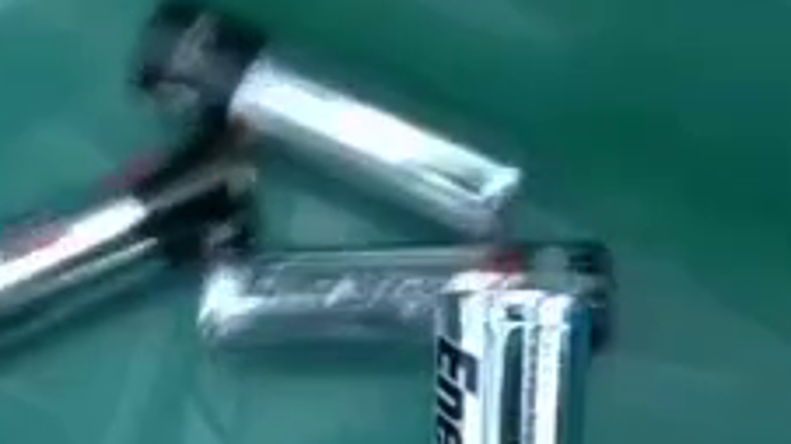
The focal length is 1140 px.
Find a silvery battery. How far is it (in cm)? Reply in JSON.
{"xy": [344, 291], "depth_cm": 13.5}
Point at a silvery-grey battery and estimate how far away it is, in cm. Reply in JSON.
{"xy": [211, 75], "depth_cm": 13.3}
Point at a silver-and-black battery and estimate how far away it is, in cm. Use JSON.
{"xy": [509, 330], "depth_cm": 9.5}
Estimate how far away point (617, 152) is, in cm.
13.9
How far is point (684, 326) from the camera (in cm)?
14.4
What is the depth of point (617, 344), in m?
0.14
